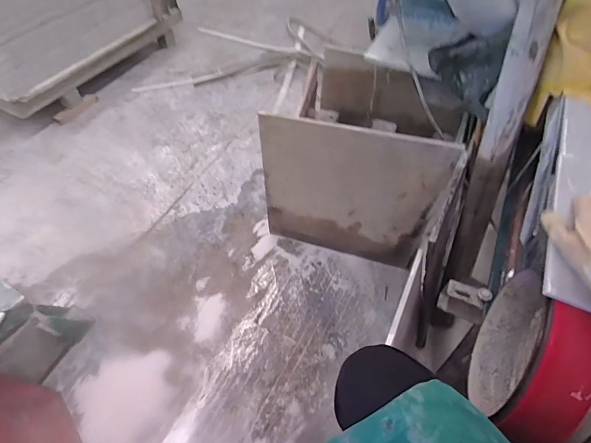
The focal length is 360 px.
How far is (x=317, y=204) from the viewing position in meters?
1.270

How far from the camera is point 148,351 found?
3.861 ft

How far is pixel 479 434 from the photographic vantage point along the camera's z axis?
1.369 ft

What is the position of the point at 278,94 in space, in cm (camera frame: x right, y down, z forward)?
(-9.8, -70.7, 201.2)

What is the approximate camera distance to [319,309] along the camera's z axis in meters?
1.299

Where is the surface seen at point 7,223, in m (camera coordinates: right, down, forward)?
(-1.217, 0.009, 1.486)

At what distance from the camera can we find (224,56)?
7.269 feet

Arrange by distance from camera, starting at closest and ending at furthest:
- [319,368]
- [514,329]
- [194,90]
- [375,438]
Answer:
[375,438] < [514,329] < [319,368] < [194,90]

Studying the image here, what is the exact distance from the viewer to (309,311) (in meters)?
1.293

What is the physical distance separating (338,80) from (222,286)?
107.4cm

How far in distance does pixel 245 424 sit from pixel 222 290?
17.88 inches

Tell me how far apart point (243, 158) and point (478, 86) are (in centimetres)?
108.3

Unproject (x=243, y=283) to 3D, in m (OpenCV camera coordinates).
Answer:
(-0.199, 0.235, 1.353)

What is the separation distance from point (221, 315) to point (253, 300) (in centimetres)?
12.4

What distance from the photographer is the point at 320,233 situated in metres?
1.383

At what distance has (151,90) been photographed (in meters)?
2.007

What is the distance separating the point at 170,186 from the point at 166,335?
695 mm

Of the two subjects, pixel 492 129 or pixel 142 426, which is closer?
pixel 492 129

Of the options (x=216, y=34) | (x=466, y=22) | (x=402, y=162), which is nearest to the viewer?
(x=466, y=22)

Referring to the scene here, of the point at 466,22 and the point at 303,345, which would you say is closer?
the point at 466,22

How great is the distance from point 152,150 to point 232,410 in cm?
125.1

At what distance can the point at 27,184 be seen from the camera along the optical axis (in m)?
1.664

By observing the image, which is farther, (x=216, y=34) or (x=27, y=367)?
(x=216, y=34)
